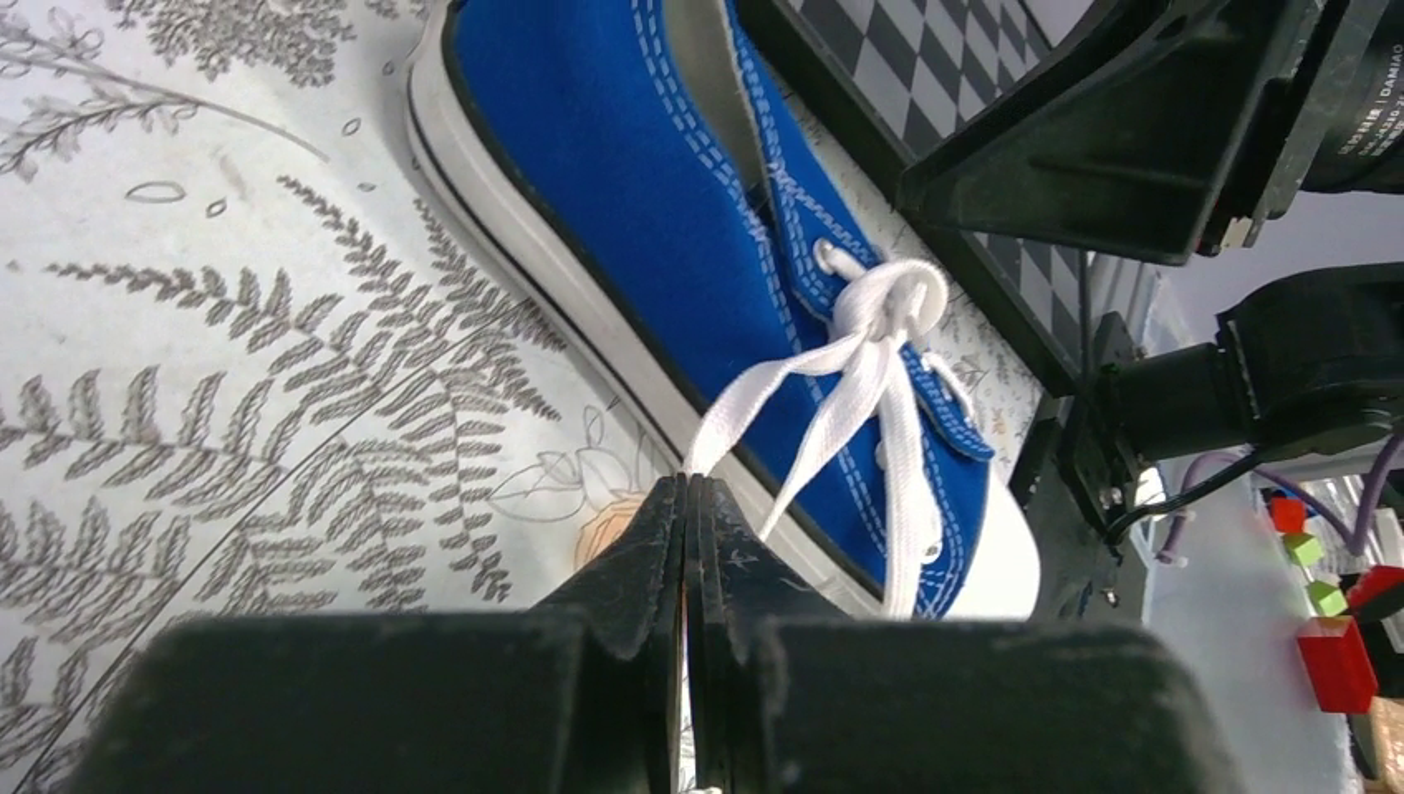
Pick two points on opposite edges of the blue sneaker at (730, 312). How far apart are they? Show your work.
Actual size ≈ 7.9 cm
Edge pixels: (620, 399), (851, 218)
Size in pixels = √((851 - 620)² + (399 - 218)²) = 293 px
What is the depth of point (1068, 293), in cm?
41.5
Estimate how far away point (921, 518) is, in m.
0.19
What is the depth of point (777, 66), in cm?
28.9
